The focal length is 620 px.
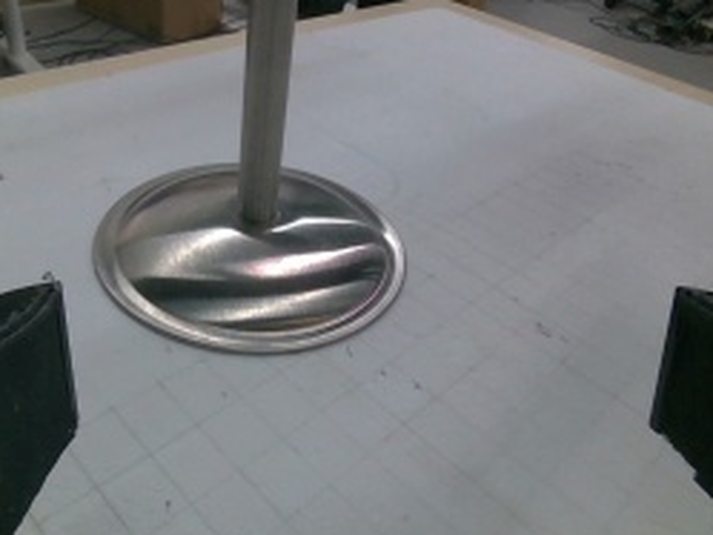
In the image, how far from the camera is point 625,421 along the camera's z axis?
0.25m

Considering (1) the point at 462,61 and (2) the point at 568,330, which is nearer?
(2) the point at 568,330

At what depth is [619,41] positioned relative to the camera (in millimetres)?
3263

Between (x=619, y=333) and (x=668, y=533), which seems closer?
(x=668, y=533)

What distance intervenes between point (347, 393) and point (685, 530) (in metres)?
0.12

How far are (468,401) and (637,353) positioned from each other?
9.2cm

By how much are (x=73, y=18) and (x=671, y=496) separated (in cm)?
255.8

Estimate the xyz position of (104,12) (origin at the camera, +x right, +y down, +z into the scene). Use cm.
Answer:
(-94.8, -95.9, 226.6)

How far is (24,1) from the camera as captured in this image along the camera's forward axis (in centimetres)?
227.0

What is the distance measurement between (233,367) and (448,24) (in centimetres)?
51.7

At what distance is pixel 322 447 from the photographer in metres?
0.22

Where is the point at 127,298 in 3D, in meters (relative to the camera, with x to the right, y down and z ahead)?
(-0.097, 0.013, 0.256)

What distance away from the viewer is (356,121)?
432mm

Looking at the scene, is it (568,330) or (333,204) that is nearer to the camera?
(568,330)

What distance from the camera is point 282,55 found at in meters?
0.25

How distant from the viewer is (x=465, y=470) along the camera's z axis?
22.1 centimetres

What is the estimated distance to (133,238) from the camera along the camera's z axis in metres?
0.29

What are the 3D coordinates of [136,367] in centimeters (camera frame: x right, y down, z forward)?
(-8.5, 3.9, 23.2)

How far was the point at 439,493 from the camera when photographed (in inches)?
8.34

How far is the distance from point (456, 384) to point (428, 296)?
5.4cm

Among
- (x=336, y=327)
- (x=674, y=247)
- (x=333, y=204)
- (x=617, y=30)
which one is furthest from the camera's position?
(x=617, y=30)

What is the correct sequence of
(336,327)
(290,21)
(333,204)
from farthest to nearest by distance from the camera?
1. (333,204)
2. (336,327)
3. (290,21)

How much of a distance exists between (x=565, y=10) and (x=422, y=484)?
3.85 metres
